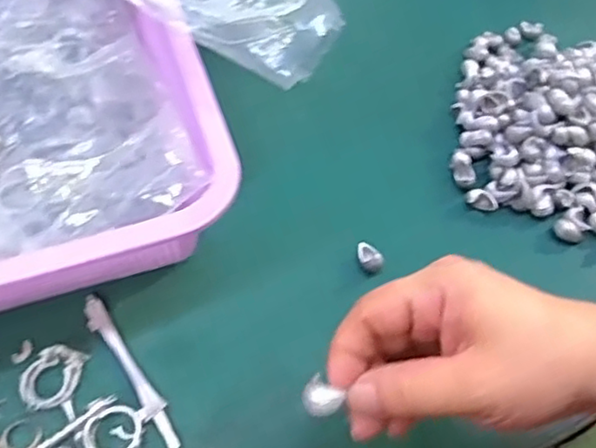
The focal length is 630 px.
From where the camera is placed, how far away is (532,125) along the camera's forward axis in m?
0.417

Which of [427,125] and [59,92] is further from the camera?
[427,125]

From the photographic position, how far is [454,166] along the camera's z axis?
1.380 ft

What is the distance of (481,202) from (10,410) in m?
0.294

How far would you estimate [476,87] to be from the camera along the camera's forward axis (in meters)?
0.453

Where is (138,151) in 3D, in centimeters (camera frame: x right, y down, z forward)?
(-8.7, -4.1, 35.8)

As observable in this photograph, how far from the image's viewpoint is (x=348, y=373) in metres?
0.264

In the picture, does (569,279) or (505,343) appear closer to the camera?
(505,343)

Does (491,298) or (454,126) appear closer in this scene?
(491,298)

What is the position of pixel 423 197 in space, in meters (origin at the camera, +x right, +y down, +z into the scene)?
(0.086, -0.018, 0.417)

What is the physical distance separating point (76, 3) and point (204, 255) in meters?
0.206

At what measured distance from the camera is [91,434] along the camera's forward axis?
0.321 meters

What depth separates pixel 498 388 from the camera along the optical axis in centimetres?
23.4

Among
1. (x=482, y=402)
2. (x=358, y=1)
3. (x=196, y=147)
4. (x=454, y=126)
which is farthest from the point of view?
(x=358, y=1)

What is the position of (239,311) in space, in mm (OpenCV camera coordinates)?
(-31, 49, 365)

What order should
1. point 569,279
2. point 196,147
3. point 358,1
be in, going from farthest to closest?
point 358,1 → point 569,279 → point 196,147

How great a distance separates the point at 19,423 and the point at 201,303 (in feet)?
0.341

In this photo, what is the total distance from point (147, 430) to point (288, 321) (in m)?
0.091

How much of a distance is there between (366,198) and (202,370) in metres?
0.156

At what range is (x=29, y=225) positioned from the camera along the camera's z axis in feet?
1.177

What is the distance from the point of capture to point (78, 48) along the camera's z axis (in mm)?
425

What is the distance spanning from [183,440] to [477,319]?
0.545 ft

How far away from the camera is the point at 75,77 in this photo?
0.409m
